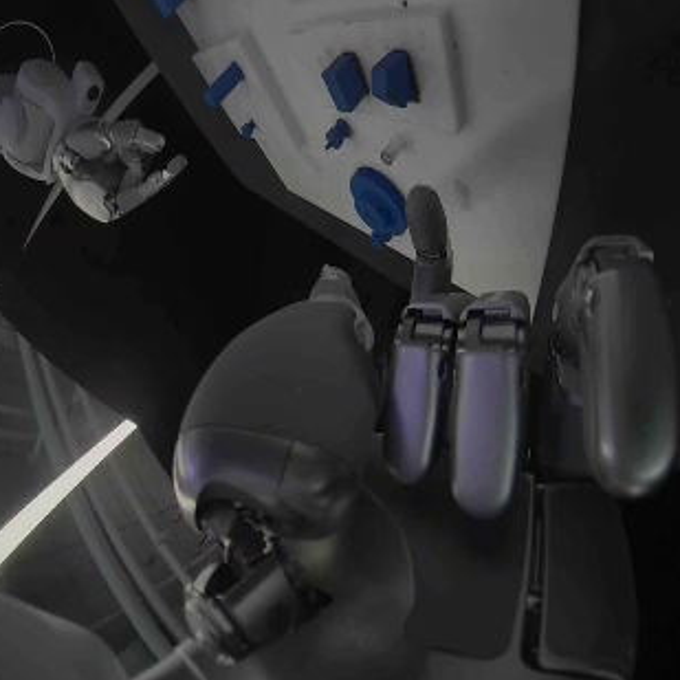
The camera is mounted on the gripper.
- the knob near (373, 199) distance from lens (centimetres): 23.1
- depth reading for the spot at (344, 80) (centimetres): 13.1
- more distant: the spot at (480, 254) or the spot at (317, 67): spot at (480, 254)
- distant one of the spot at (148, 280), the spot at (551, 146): spot at (148, 280)
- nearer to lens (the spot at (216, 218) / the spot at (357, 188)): spot at (357, 188)
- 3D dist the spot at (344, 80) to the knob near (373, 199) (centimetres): 10.5
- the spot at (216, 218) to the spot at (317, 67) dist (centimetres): 126.1
